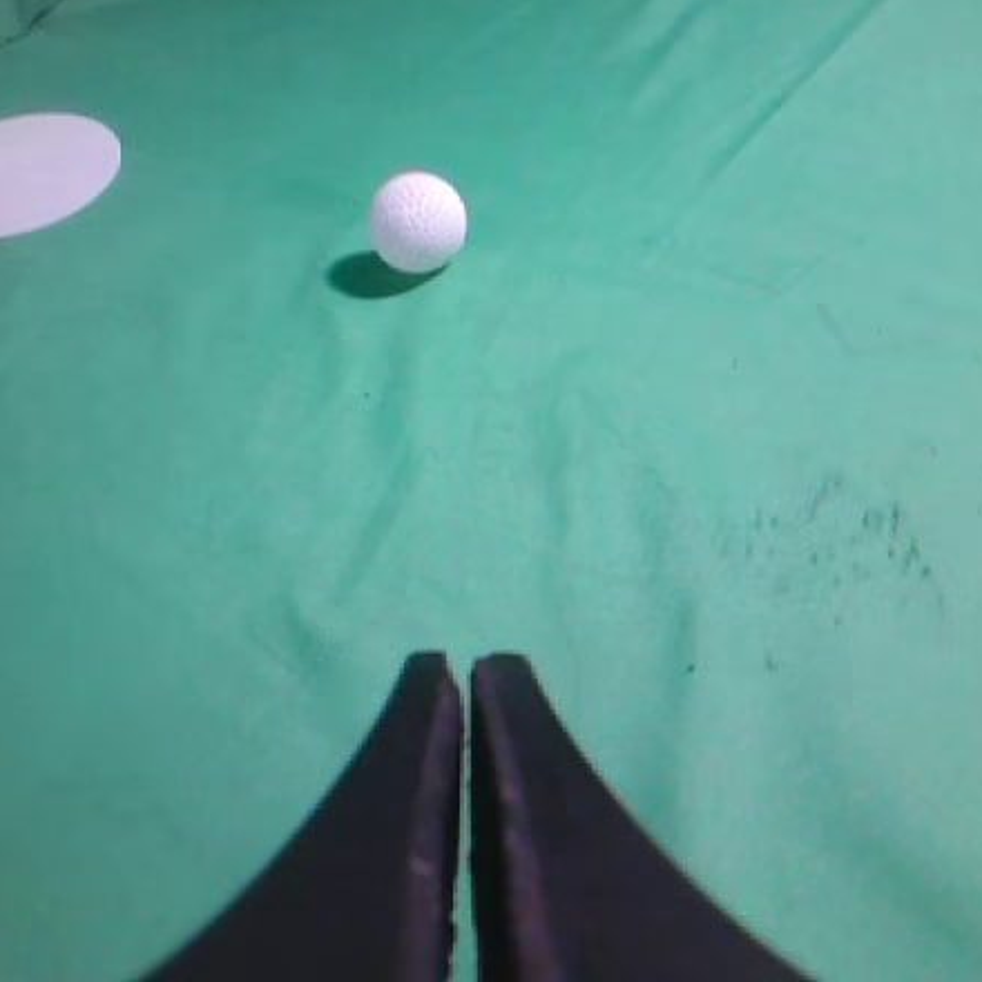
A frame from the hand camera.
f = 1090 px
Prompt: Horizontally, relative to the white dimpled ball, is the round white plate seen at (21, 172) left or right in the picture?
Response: left

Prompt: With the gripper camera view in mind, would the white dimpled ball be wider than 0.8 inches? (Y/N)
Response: Y

